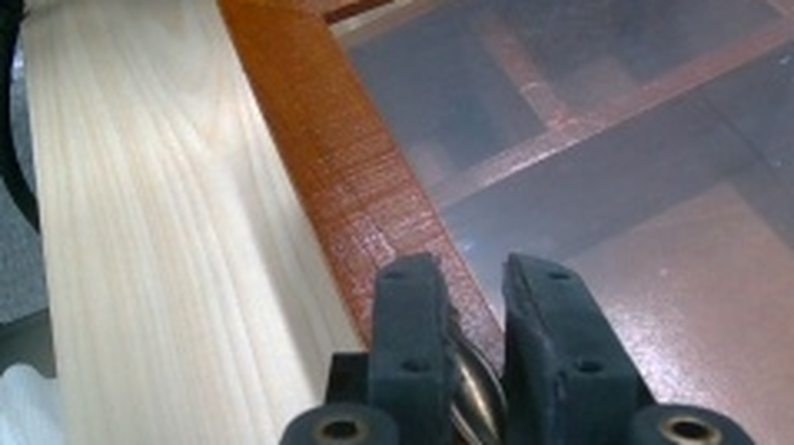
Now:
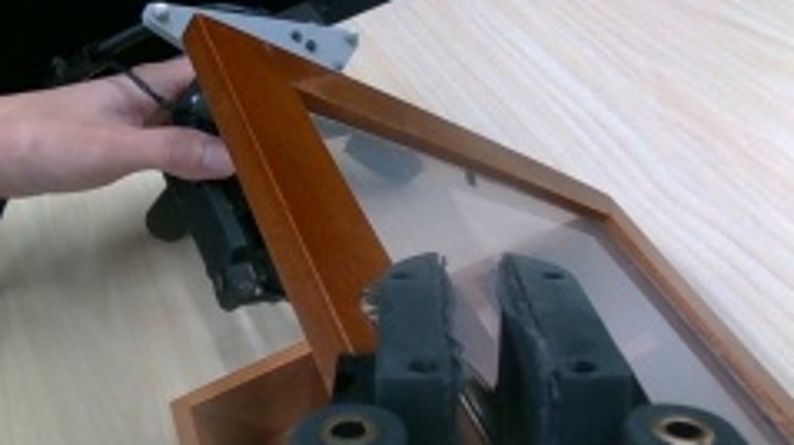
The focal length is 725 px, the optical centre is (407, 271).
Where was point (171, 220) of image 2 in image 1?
out of view
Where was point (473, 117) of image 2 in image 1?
out of view
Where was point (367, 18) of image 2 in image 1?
out of view
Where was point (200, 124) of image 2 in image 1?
out of view
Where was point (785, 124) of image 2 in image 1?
out of view
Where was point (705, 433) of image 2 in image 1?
on the gripper
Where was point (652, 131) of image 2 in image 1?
out of view
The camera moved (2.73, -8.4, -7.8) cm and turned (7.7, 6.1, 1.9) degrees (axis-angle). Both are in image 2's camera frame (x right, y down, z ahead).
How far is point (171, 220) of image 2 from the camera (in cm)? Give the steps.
Match in image 1: out of view, so can't triangulate
Estimated depth ~ 40.2 cm
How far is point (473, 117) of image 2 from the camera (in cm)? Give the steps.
Match in image 1: out of view, so can't triangulate
Estimated depth ~ 44.0 cm
